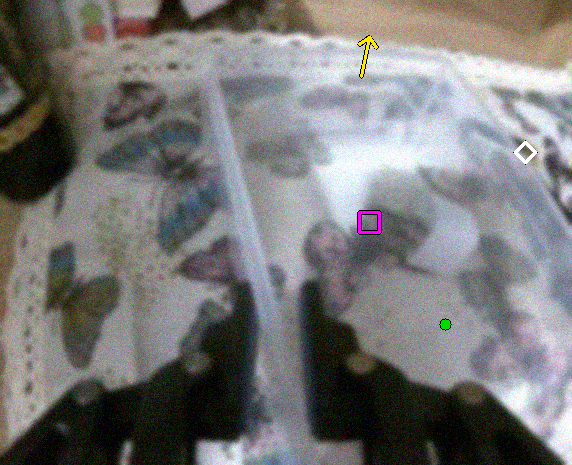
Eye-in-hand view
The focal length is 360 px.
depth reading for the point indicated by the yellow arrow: 36 cm
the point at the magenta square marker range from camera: 22 cm
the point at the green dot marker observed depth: 19 cm
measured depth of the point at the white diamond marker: 27 cm
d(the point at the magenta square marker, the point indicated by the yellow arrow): 27 cm
